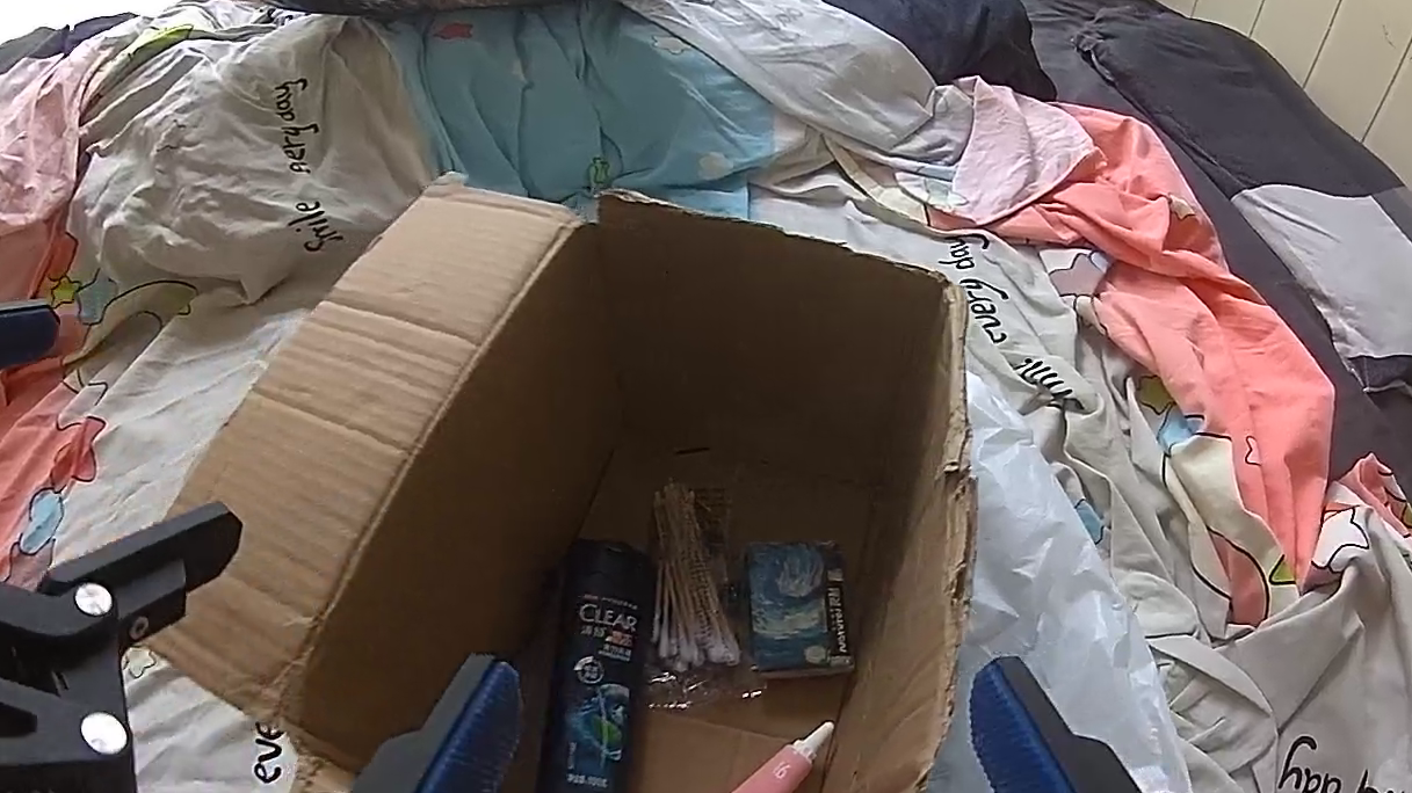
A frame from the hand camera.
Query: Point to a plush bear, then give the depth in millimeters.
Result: I don't see any plush bear in this image.
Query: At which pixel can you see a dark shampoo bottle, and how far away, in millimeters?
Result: (595, 685), 293 mm
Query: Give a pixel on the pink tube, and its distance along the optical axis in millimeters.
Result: (761, 790), 286 mm
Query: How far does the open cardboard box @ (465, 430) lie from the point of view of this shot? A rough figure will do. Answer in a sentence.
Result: Judging by eye, the open cardboard box @ (465, 430) is 236 mm from the camera.
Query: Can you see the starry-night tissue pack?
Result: yes
